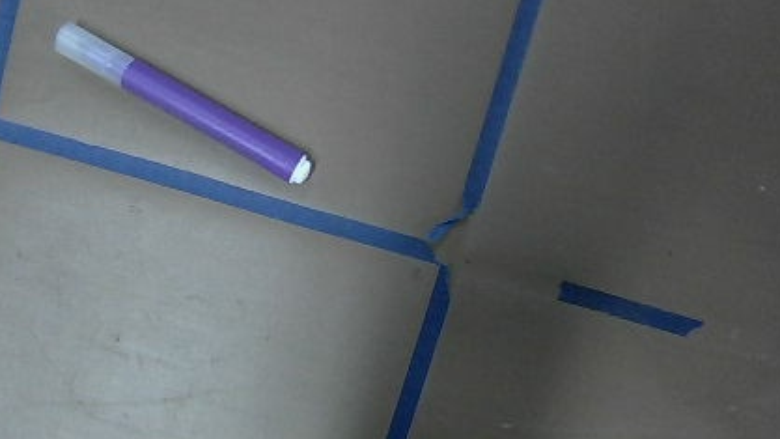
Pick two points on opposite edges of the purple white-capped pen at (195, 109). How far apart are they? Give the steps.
Real span ~ 13.6 cm
Opposite edges: (57, 32), (308, 173)
Apparent span = sqrt((308 - 57)**2 + (173 - 32)**2) = 288 px
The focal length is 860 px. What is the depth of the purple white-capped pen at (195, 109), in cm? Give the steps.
Distance from the camera = focal length * real span / apparent span = 860 * 13.6 / 288 = 40.6 cm
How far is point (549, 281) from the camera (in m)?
0.432
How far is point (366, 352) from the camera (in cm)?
43.8
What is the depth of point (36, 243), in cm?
43.2
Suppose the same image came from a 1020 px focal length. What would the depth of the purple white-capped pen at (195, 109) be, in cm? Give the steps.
Distance from the camera = focal length * real span / apparent span = 1020 * 13.6 / 288 = 48.2 cm
